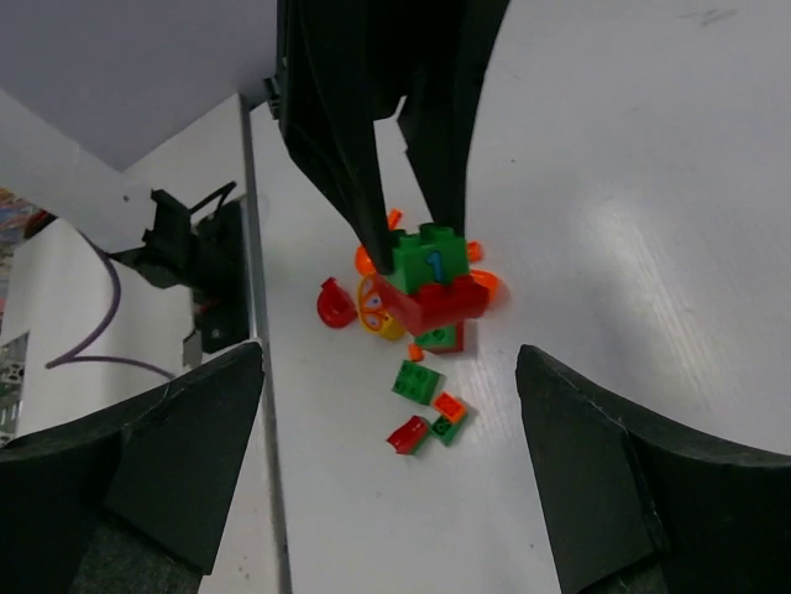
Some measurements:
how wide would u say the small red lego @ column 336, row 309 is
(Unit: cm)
4.0cm.
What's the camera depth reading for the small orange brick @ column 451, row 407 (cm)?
40.9cm.
